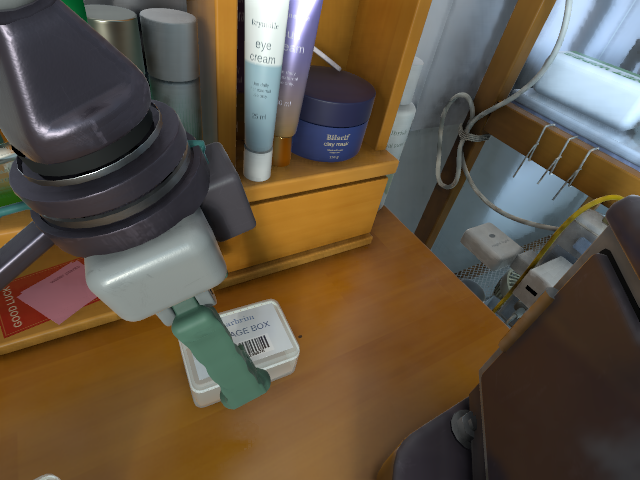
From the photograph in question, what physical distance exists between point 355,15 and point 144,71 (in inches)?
8.15

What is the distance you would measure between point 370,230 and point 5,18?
359 mm

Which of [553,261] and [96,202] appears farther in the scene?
[553,261]

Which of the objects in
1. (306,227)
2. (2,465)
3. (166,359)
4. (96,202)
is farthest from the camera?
(306,227)

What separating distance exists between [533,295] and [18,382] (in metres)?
0.449

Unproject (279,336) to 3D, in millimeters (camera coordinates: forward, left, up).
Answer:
(284, 31, -74)

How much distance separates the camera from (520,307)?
1.415 feet

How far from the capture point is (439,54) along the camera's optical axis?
463 mm

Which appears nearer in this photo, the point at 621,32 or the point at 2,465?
the point at 2,465

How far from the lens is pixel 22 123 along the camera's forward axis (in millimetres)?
108

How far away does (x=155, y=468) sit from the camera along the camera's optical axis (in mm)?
237

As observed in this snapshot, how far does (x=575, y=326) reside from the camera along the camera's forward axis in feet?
0.508

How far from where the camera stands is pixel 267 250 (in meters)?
0.354

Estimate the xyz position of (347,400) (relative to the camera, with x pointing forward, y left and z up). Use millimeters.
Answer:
(291, -21, -125)

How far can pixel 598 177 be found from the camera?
15.39 inches

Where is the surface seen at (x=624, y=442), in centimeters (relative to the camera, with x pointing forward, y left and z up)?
(11.6, -9.5, -6.3)

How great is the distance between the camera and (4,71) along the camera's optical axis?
0.101m

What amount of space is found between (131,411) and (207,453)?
0.203 ft

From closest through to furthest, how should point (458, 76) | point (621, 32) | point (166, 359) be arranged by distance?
point (166, 359), point (458, 76), point (621, 32)

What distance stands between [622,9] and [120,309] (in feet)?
2.702

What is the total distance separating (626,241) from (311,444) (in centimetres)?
22.5

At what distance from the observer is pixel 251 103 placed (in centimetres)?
26.1

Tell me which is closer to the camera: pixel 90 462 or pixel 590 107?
pixel 90 462
